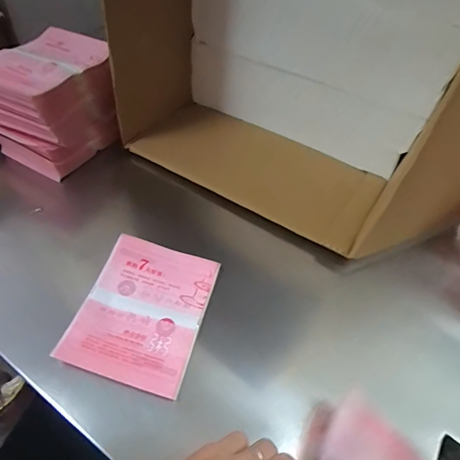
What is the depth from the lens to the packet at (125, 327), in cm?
39.0
